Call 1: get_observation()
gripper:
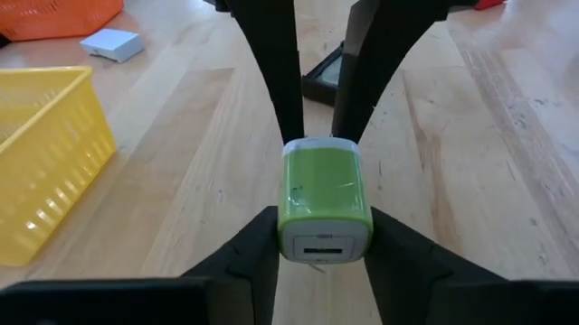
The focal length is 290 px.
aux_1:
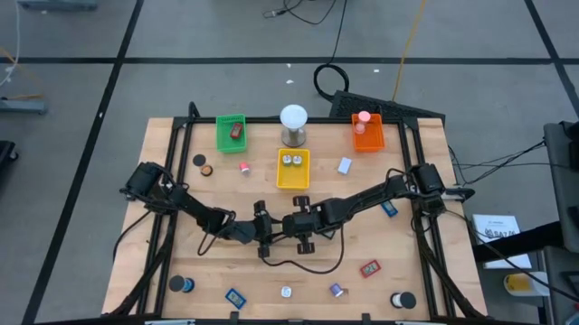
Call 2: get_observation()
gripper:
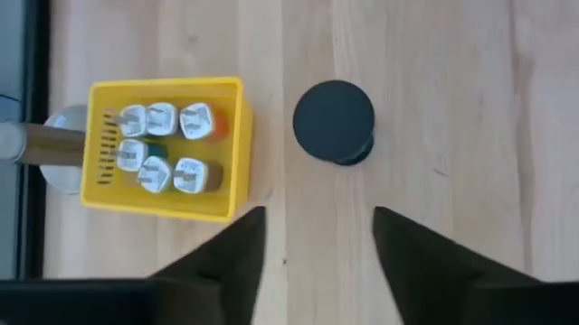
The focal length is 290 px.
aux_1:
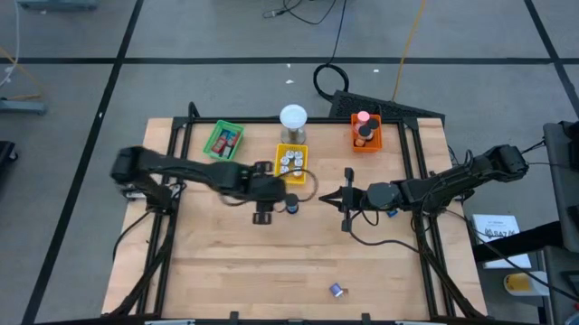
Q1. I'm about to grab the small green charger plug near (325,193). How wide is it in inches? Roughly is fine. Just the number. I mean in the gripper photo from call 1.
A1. 1

